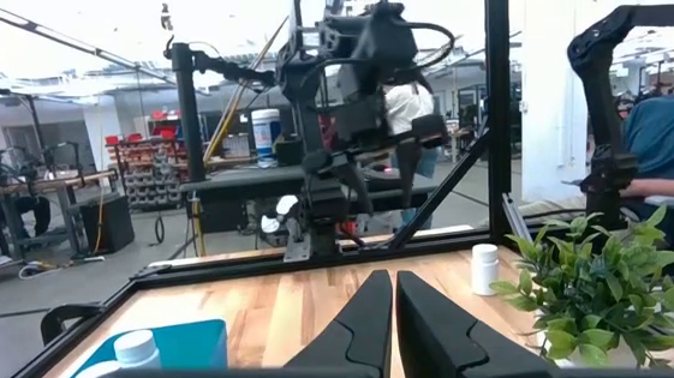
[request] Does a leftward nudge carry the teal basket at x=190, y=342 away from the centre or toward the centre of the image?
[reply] Away from the centre.
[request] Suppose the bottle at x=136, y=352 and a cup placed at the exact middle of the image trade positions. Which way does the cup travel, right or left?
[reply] Left.
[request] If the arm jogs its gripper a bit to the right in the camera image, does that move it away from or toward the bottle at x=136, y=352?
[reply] Away from.
